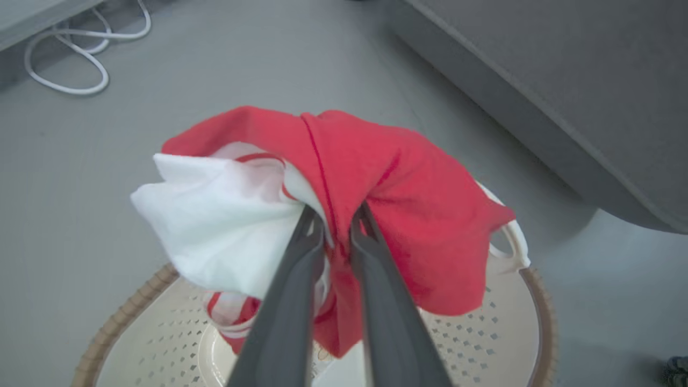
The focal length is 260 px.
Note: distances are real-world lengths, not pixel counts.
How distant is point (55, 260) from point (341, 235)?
1.321ft

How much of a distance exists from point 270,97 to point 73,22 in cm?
33.4

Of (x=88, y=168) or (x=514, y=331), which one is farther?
(x=88, y=168)

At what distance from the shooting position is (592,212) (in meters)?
0.396

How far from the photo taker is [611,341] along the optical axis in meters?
0.334

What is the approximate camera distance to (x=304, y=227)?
0.084 metres

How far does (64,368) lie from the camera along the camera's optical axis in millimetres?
255

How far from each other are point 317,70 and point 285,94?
72mm

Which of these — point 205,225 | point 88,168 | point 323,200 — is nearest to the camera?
point 323,200

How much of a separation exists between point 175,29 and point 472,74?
18.74 inches

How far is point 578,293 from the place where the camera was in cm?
35.1

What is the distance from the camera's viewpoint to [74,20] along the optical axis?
0.381 metres

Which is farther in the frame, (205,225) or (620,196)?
(620,196)

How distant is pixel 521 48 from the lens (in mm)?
282

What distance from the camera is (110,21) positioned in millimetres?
410

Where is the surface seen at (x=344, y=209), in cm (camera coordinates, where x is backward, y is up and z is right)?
(-8.5, -0.8, 0.0)

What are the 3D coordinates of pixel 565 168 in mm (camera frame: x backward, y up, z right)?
(-342, 22, 294)

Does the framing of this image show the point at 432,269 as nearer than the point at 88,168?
Yes

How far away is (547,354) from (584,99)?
251 millimetres

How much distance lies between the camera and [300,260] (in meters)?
0.070

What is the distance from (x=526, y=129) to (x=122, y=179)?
1.770ft

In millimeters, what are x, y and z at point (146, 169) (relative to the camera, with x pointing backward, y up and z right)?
(-340, 21, -262)

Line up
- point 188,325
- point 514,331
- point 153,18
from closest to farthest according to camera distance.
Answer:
point 514,331 → point 188,325 → point 153,18
